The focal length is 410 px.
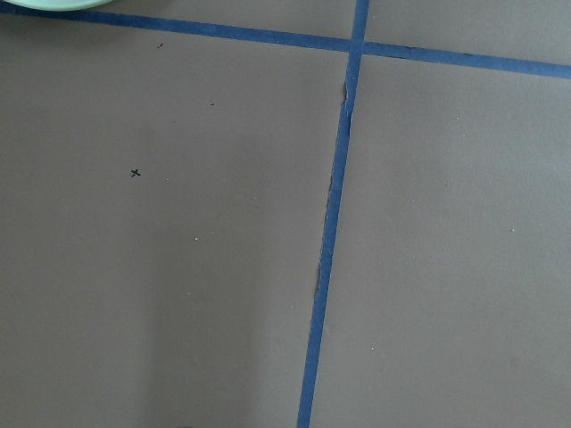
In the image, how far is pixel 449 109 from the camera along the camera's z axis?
333mm

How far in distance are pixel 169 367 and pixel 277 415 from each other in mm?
98

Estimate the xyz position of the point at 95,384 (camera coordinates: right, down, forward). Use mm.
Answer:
(-162, 146, 348)

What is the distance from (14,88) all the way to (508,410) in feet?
1.60

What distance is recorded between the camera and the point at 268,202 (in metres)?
0.34

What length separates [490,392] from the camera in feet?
1.10

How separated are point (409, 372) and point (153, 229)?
0.24 meters

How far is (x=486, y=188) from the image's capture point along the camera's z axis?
33.3 cm

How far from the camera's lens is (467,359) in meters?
0.34

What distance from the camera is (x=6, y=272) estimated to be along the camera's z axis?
1.148 ft

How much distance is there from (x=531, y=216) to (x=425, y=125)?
0.369 feet

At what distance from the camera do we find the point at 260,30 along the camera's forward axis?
0.34 metres

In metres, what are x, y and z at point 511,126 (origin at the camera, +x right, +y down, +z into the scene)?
(0.181, -0.070, 0.331)

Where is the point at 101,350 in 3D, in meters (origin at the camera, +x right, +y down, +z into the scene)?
(-0.156, 0.117, 0.347)

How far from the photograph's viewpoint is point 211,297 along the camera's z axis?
0.34 metres

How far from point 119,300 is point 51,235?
79 mm

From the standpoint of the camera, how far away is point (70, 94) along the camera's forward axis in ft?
1.13

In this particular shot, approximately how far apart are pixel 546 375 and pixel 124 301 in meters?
0.35
